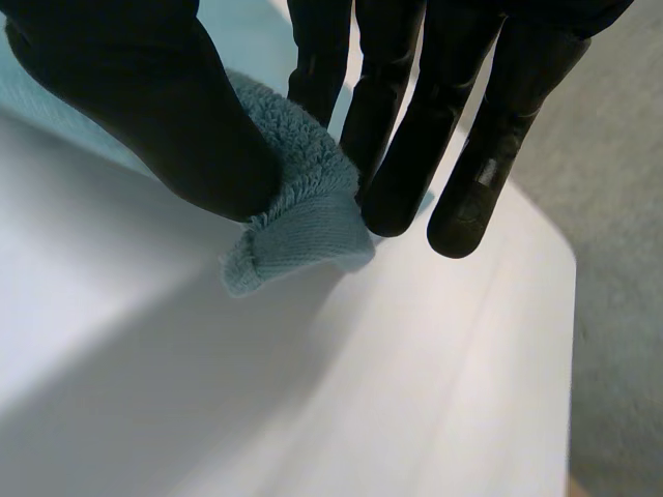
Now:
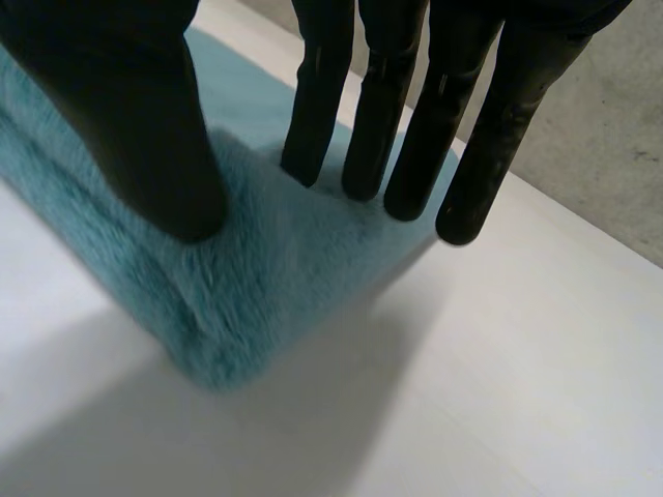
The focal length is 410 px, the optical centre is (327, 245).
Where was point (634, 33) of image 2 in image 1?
out of view
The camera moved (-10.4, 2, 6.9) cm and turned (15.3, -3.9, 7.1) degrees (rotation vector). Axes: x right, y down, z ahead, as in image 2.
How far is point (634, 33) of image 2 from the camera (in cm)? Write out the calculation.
Match in image 1: out of view, so can't triangulate
Depth by eye ≈ 50.5 cm
